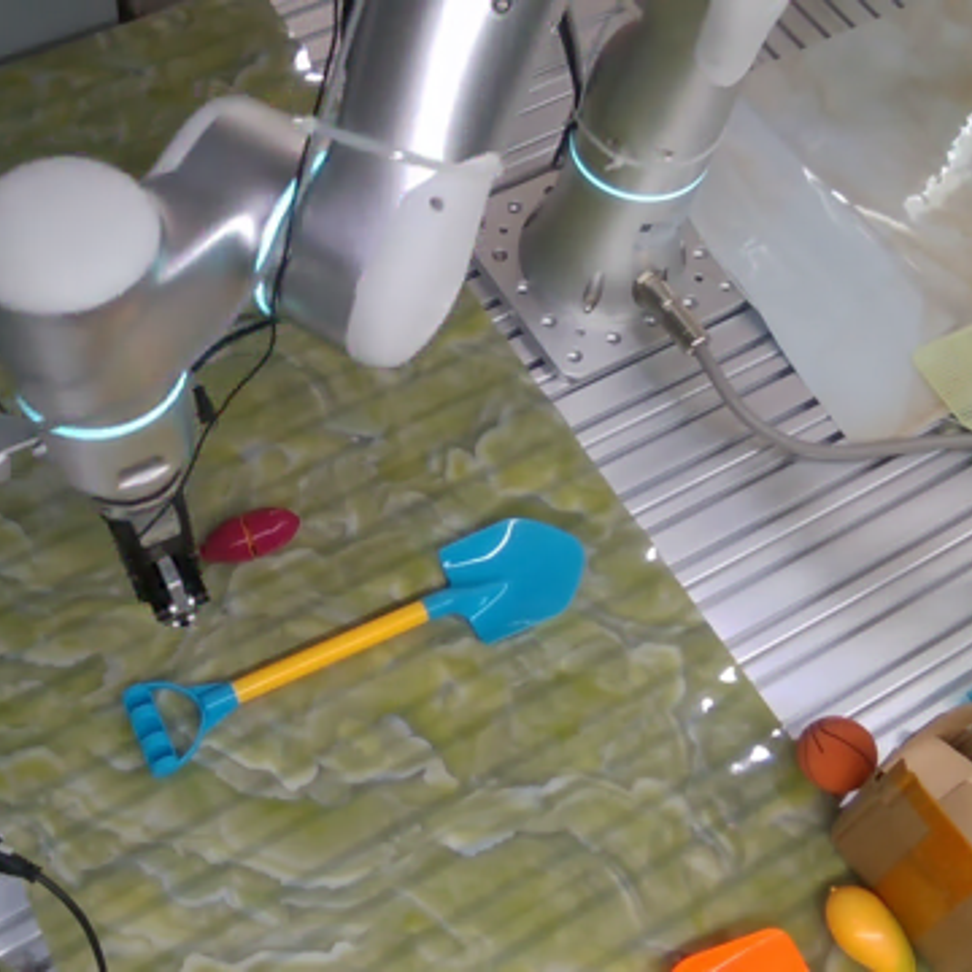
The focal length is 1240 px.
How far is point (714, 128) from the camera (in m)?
1.024
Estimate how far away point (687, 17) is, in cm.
90.6
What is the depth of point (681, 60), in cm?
94.6
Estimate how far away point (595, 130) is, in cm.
105.1
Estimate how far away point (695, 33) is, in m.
0.914
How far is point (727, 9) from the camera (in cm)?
88.1
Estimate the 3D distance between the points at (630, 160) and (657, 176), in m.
0.029
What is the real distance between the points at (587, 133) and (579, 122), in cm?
1.9
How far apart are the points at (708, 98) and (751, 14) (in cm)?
9.4
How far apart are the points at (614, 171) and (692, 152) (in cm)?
6.6
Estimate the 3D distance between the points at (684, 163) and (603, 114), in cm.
8.1
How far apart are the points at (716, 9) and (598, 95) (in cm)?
15.6
